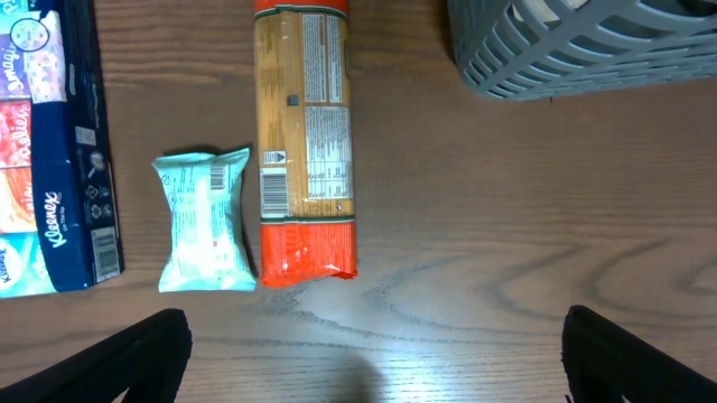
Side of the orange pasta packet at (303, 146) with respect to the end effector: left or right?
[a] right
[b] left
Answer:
[b] left
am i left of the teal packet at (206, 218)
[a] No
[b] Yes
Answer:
[a] No
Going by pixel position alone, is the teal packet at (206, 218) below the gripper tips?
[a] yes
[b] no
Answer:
[b] no
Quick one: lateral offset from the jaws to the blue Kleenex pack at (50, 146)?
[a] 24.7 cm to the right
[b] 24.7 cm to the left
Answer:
[b] 24.7 cm to the left
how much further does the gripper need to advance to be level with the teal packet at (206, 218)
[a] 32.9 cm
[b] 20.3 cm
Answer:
[b] 20.3 cm
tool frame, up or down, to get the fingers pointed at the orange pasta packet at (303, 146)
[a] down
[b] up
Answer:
[a] down
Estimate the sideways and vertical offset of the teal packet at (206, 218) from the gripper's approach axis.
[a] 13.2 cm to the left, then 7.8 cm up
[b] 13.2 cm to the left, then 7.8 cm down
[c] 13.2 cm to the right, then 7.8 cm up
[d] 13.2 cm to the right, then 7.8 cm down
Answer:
[b] 13.2 cm to the left, then 7.8 cm down
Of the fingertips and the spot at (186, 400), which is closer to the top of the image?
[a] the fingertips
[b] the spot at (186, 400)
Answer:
[a] the fingertips
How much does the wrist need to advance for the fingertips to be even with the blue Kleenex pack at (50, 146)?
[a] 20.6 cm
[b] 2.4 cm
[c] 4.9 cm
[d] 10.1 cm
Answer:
[a] 20.6 cm
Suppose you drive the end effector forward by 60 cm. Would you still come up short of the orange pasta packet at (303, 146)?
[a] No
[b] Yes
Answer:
[a] No
